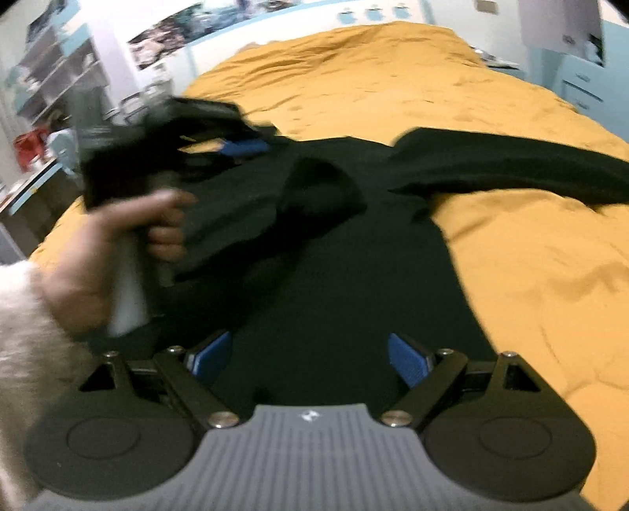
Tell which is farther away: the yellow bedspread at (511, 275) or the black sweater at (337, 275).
the black sweater
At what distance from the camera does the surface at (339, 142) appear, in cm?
~45.8 cm
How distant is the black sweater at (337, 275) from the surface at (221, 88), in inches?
~54.8 in
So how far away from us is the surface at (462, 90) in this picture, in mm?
~592 mm
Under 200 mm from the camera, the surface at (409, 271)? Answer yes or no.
no
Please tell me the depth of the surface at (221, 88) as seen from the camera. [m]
~1.226 m
